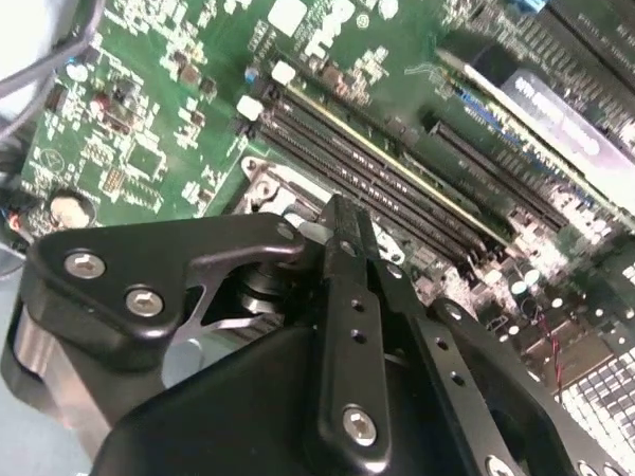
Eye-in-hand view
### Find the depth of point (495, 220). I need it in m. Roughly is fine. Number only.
0.22

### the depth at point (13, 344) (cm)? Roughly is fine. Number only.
8

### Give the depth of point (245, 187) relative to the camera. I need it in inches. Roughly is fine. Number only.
9

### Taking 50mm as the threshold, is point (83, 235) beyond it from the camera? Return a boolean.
true

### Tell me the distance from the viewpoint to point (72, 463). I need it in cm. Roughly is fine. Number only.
32

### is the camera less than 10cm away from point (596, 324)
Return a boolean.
false

